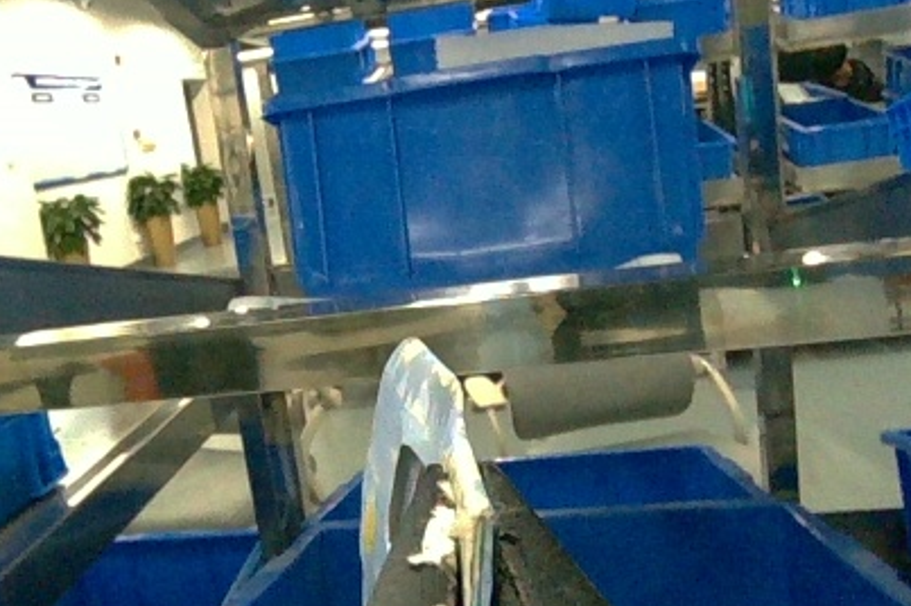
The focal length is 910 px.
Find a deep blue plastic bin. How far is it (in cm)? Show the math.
Pixel: (532, 166)
Opposite edges: (289, 193), (694, 147)
Apparent size = sqrt((694 - 289)^2 + (193 - 147)^2) = 408 px
True size: about 32.9 cm
Depth = focal length * true size / apparent size = 910 * 32.9 / 408 = 73.4 cm
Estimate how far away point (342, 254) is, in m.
0.767
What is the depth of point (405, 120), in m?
0.748
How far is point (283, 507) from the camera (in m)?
1.299
